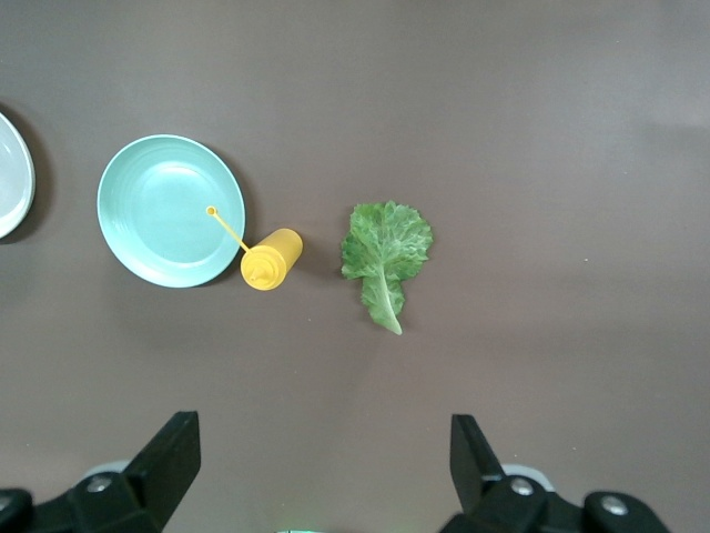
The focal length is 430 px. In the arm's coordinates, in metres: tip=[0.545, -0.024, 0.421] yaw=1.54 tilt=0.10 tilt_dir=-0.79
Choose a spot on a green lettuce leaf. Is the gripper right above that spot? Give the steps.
Green lettuce leaf: pixel (385, 244)
Going straight down, the gripper lands at: (367, 255)
Offset right in the picture ≈ 0.024 m
Offset up in the picture ≈ 0.014 m
Picture right, in the arm's axes = (cos(yaw), sin(yaw)) = (cos(1.54), sin(1.54)) = (0.031, 1.000)
Picture up, in the arm's axes = (-sin(yaw), cos(yaw)) = (-1.000, 0.031)
Move = offset right × picture right + offset up × picture up = 0.024 × (0.031, 1.000) + 0.014 × (-1.000, 0.031) = (-0.013, 0.024) m
Goal = tip + move = (0.545, -0.024) + (-0.013, 0.024) = (0.532, 0.000) m
Length of the move = √((-0.013)² + 0.024²) = 0.027 m
Lined up (within 0.02 m)? 0.027 ≥ 0.02, so no
